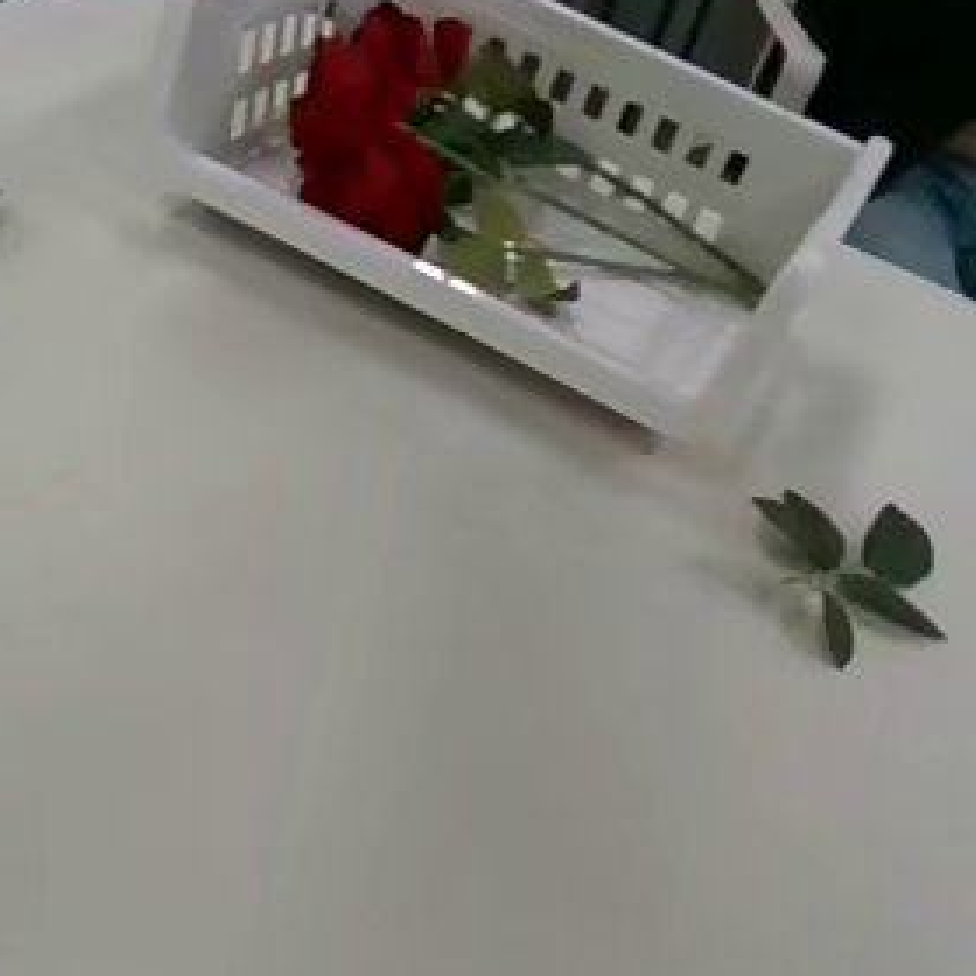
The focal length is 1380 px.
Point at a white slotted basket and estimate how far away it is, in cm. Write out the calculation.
Pixel: (239, 54)
Endpoints: (174, 10), (806, 303)
Apparent span = √((806 − 174)² + (303 − 10)²) = 697 px
True span ≈ 36.3 cm
Depth = focal length × true span ÷ apparent span = 1380 × 36.3 ÷ 697 = 71.9 cm
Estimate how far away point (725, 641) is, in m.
0.632
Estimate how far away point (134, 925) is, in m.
0.436
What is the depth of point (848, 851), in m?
0.554
